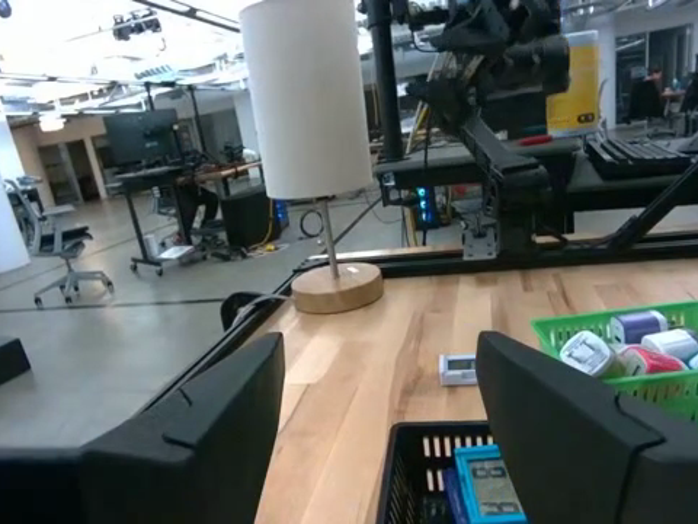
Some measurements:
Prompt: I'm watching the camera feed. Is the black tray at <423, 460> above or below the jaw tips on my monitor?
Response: Below.

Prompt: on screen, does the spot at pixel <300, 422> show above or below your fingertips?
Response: Below.

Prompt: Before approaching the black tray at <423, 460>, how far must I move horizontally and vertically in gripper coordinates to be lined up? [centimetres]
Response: 4.4 cm to the right, 17.0 cm down.

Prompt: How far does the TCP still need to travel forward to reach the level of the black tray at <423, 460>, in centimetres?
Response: Approximately 15.1 cm.

